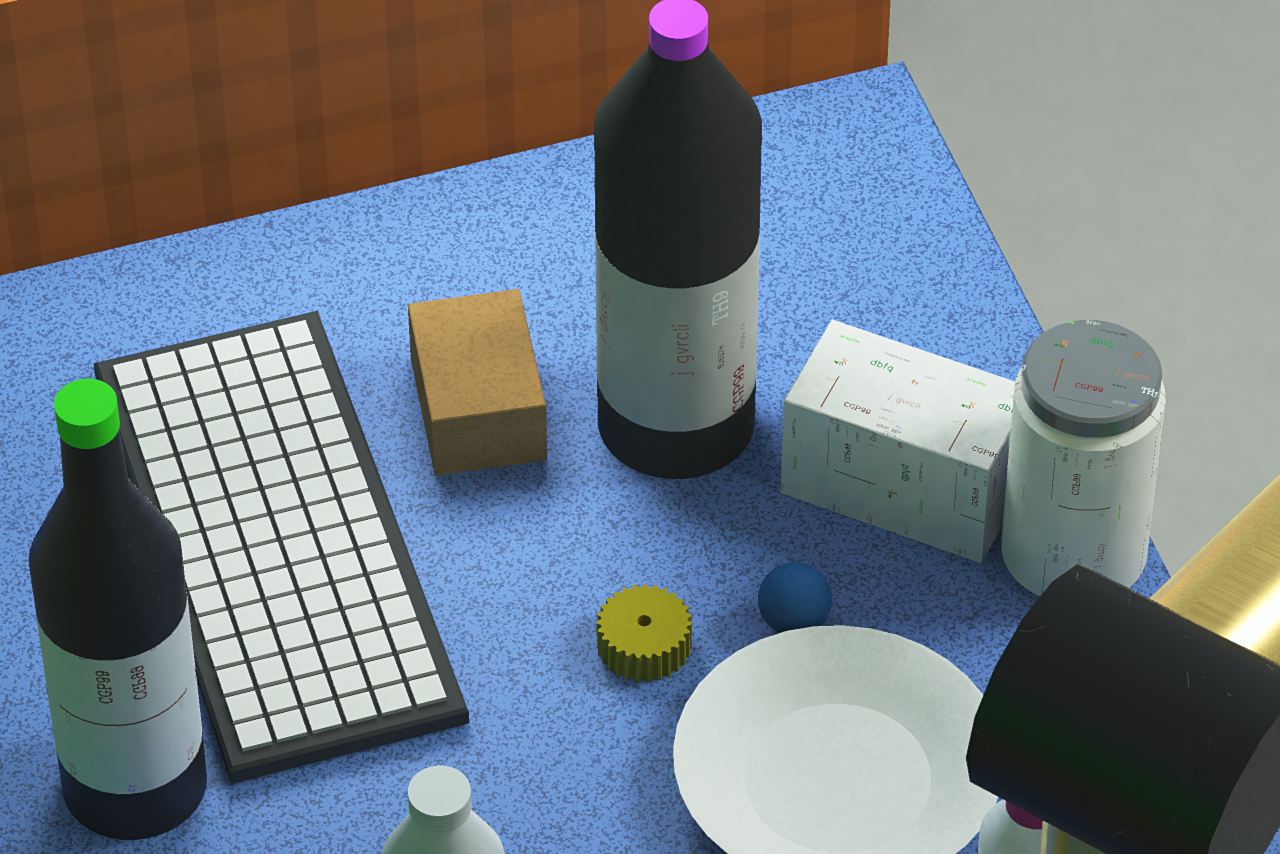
[INFO] distance from camera to point (1021, 265): 12.9 ft
[INFO] lens-to-jar at (1083, 454) distance: 8.5 ft
[INFO] sensor-to-plate at (832, 747) distance: 8.6 ft
[INFO] 3D distance between the plate at (832, 747) and the bottle at (115, 635): 1.3 ft
[INFO] point (1042, 321) depth from viewpoint: 12.8 ft
[INFO] point (316, 455) distance to camera: 9.0 ft
